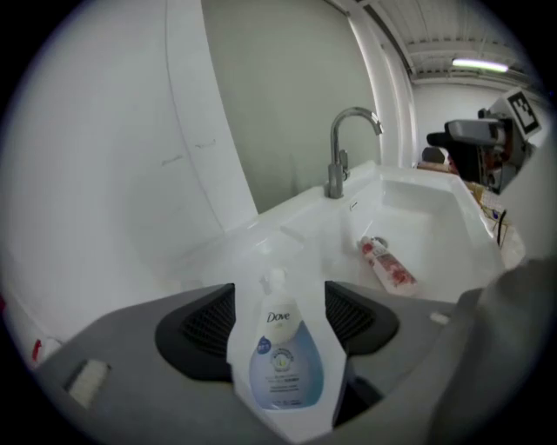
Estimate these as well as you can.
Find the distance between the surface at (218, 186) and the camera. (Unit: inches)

Approximately 9.8 in.

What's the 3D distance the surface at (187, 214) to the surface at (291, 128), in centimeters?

Approximately 48.7 cm.

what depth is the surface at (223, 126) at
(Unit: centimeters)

Roughly 21.6 cm from the viewpoint.

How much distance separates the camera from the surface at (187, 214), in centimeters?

That's 22.9 cm.

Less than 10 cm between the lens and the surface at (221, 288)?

Yes

